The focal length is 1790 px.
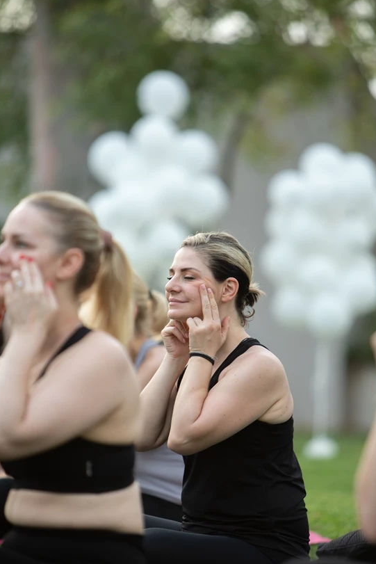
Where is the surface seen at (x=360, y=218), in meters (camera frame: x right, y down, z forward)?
(1.87, -0.69, 19.45)

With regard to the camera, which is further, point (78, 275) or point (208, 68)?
point (208, 68)

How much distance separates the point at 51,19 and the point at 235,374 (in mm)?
16869

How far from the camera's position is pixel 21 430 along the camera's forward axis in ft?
13.3

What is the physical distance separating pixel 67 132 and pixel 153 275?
5246mm

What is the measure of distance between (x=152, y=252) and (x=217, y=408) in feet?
36.2

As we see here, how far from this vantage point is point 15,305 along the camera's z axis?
4.33 m

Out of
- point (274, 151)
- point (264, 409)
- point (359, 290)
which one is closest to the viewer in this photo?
point (264, 409)

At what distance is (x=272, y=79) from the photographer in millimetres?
21976

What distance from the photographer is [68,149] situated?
22.0 m

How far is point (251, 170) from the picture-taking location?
28.1m

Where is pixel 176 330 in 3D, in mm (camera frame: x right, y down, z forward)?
(-40, 173, 6366)

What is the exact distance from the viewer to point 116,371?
169 inches

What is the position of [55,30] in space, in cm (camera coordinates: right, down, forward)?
(-164, -310, 2215)

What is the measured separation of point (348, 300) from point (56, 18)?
5.54 meters

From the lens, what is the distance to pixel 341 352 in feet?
91.5

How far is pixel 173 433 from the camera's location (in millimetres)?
5754

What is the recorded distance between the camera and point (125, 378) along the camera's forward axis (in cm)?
431

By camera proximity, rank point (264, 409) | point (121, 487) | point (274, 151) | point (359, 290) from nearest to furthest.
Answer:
point (121, 487) → point (264, 409) → point (359, 290) → point (274, 151)

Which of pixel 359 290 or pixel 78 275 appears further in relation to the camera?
pixel 359 290

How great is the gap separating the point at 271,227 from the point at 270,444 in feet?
48.8

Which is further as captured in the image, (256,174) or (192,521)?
(256,174)

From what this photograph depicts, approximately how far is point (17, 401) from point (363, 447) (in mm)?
19161
